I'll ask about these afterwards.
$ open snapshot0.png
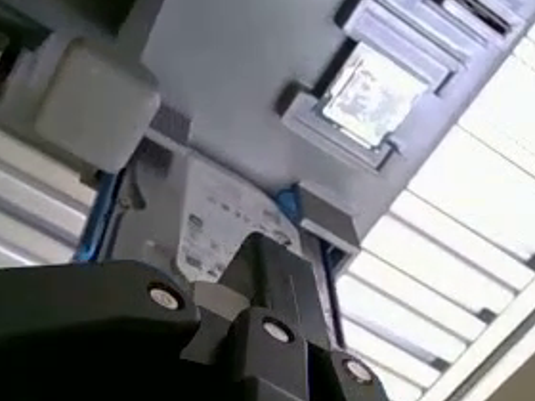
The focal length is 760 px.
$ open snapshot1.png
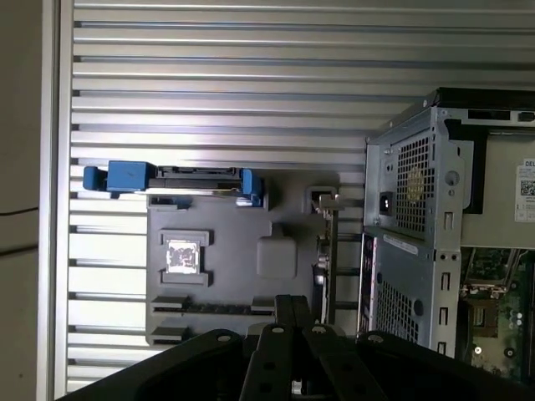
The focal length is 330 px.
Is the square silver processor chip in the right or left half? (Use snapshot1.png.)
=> left
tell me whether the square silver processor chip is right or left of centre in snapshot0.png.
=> right
